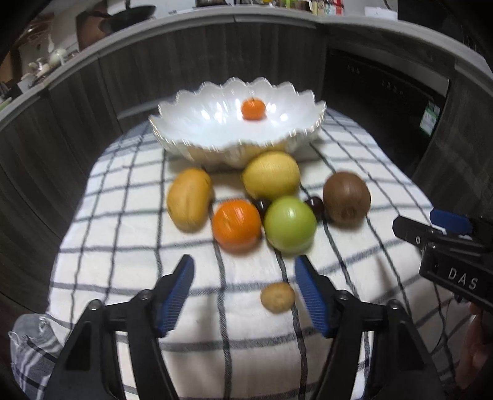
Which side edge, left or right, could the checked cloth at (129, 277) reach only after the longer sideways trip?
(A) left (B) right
B
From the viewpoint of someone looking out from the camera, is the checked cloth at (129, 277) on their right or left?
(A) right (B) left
B
